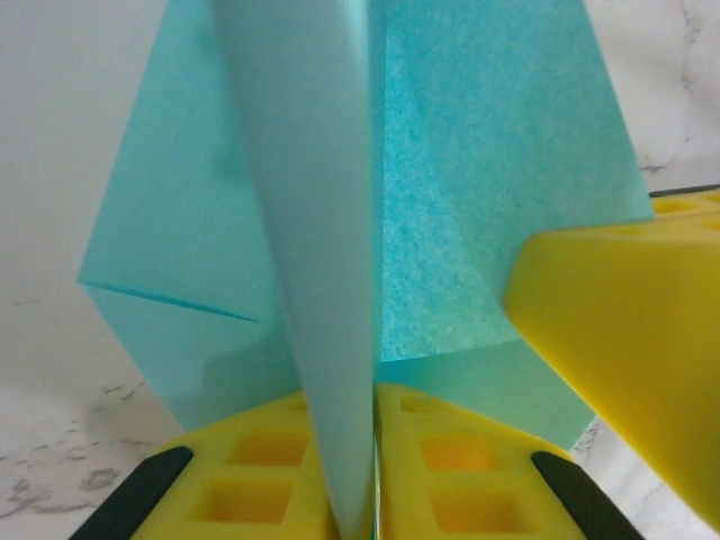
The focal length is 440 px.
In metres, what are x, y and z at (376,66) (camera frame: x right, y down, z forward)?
(0.003, -0.036, 0.078)

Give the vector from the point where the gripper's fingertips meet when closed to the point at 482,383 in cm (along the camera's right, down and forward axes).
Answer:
(2.7, -0.3, 0.5)

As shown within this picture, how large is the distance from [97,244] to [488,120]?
0.243 ft

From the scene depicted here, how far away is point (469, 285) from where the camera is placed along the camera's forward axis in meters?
0.094

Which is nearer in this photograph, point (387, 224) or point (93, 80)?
point (93, 80)

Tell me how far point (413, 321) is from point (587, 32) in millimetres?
69

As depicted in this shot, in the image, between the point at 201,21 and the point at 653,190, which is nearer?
the point at 201,21

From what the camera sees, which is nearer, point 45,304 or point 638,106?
point 45,304

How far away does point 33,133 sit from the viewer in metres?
0.061

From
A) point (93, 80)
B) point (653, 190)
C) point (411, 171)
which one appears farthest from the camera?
point (653, 190)

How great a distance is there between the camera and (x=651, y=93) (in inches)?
4.21

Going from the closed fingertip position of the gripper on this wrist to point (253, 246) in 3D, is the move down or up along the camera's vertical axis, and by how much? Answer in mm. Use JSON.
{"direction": "up", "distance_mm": 33}

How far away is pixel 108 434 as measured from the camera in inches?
2.97

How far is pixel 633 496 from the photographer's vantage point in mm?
149

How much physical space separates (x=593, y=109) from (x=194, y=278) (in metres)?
0.086

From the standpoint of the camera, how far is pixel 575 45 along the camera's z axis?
0.088 m

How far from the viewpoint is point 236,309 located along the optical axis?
0.081 m

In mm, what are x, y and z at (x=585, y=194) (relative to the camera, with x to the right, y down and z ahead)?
(47, -15, 91)

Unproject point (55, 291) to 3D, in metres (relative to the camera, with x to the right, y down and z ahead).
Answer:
(-0.047, 0.004, 0.067)

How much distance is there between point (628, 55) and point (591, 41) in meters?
0.020

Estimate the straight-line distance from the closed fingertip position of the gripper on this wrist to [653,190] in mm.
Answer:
94

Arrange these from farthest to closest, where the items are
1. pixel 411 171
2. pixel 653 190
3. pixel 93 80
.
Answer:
1. pixel 653 190
2. pixel 411 171
3. pixel 93 80

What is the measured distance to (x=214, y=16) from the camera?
6.6 cm

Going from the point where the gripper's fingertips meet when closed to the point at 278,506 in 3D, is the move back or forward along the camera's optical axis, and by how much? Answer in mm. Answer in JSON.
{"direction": "back", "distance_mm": 39}

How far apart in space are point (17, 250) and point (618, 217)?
107 millimetres

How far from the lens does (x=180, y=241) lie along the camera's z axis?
0.075 m
